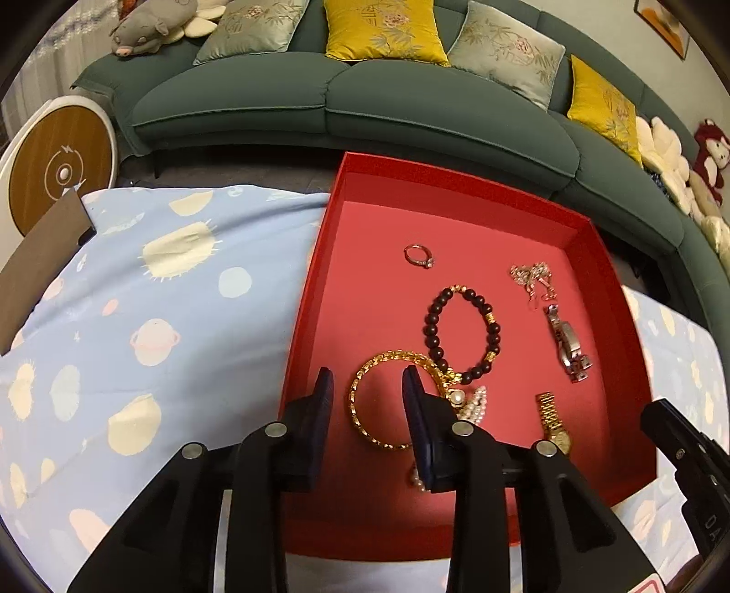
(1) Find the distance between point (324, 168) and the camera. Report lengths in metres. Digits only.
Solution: 0.900
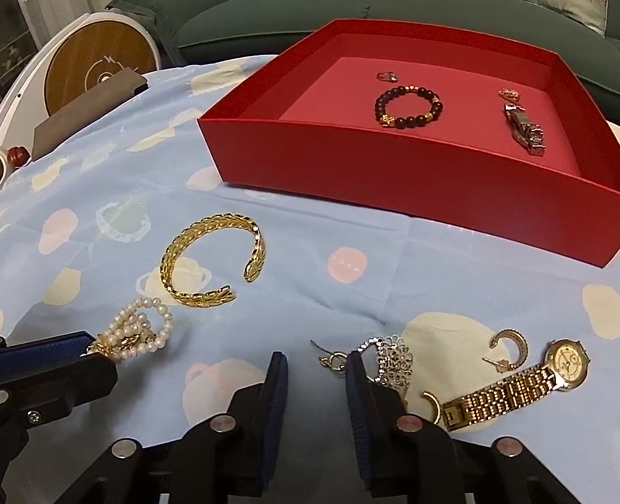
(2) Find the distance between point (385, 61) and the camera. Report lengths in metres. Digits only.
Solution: 0.308
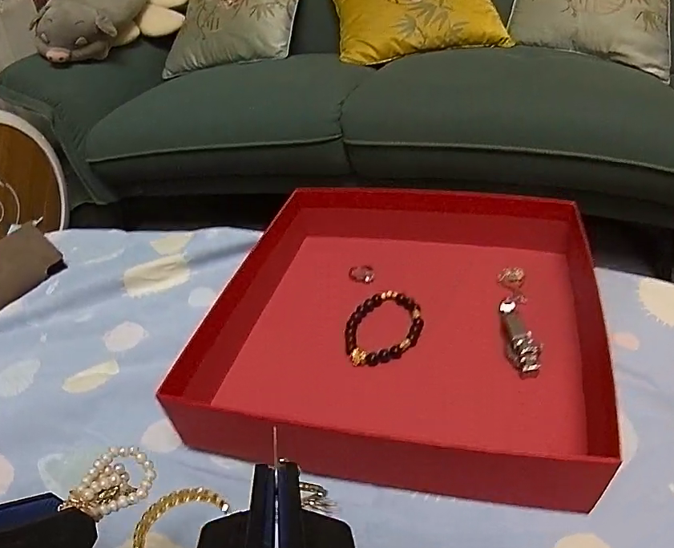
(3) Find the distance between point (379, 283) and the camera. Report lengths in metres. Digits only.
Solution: 0.384
